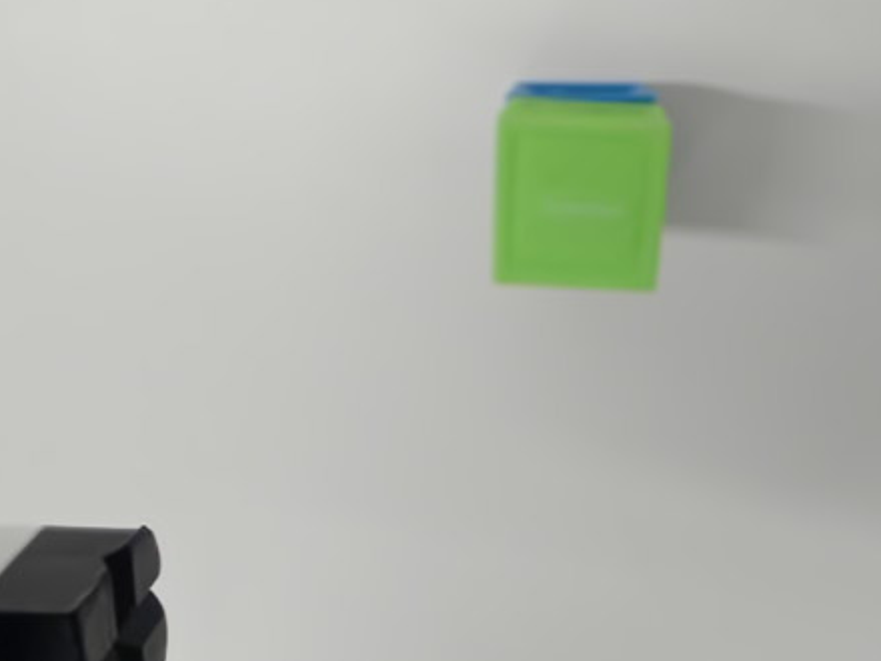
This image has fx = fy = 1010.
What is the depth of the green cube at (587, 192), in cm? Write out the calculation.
Real size: about 5.3 cm
Edges: (496, 189), (664, 196)
Size in pixels = sqrt((664 - 496)^2 + (196 - 189)^2) = 168 px
Distance = focal length * real size / size in pixels = 1010 * 5.3 / 168 = 31.9 cm
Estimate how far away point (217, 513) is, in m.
0.472
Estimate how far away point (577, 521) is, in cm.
47.0
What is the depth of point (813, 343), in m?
0.443
